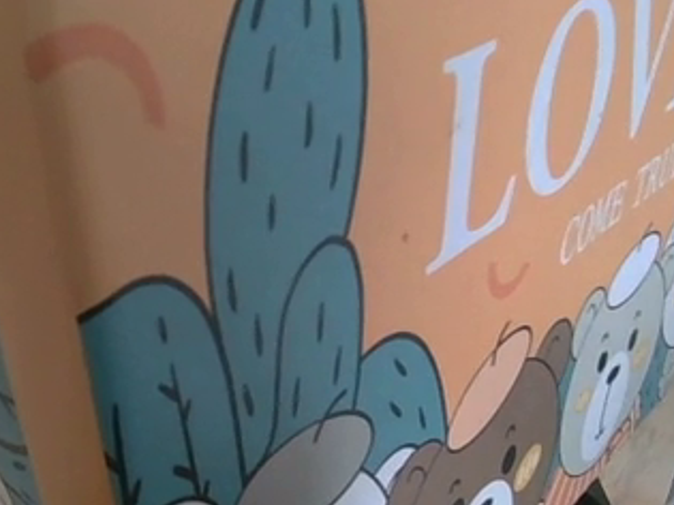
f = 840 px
Prompt: Find which of the point at x=358, y=349 and the point at x=636, y=422 lies farther from the camera. Return JSON.
Response: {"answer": "point at x=636, y=422"}

Prompt: Find which of the point at x=240, y=75 and the point at x=448, y=75 lies farther from the camera. Return JSON.
Response: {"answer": "point at x=448, y=75"}

Prompt: How far into the scene is the point at x=319, y=161, counting from the camera in millimeters? Return JSON.
Response: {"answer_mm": 74}

Prompt: Is the point at x=281, y=71 less than 29 millimeters away from where the picture was taken? Return JSON.
Response: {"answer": false}

Prompt: How far is the point at x=394, y=146 to the point at x=358, y=349 in millimeters? Return JSON.
Response: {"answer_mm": 21}

Prompt: Please tell me the depth of the point at x=394, y=146 as seen from the camera. Measure in millimeters. Return JSON.
Response: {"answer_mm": 82}

